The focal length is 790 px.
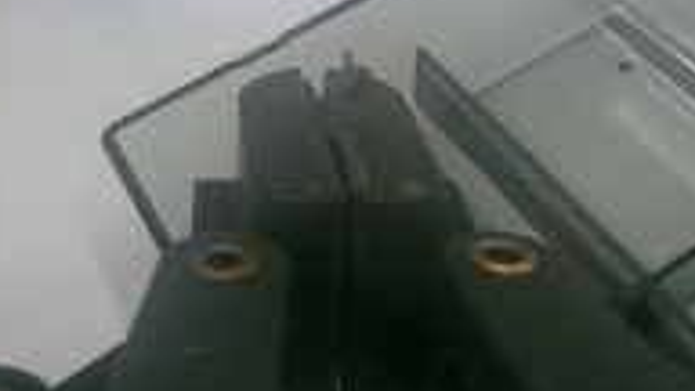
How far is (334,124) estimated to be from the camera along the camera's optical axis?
0.098 m

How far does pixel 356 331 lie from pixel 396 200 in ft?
0.046

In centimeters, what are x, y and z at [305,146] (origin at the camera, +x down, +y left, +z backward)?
(-0.6, 0.5, -9.1)

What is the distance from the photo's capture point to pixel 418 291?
0.264 ft

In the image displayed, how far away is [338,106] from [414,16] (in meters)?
0.048

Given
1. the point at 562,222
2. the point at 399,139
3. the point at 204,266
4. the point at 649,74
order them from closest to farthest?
the point at 204,266 < the point at 399,139 < the point at 562,222 < the point at 649,74

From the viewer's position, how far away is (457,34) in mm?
157

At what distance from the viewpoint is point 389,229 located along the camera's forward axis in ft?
0.261

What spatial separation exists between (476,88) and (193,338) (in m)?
0.126

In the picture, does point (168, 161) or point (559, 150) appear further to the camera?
point (559, 150)

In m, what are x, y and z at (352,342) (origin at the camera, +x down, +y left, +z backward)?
(0.015, 0.000, -0.082)

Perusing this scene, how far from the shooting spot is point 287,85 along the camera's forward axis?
0.111 m

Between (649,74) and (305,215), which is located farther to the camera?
(649,74)

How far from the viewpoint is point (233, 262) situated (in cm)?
7.4

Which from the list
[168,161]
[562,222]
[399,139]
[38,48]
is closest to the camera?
[399,139]

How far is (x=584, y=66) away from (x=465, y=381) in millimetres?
127

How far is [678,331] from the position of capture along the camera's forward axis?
0.446 ft

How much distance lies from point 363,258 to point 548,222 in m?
0.078

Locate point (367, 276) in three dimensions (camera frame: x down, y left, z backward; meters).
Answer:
(0.008, -0.002, -0.080)

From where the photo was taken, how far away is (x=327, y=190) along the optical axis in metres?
0.082

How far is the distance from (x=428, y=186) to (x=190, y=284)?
27 mm

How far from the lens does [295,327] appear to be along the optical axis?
0.082m
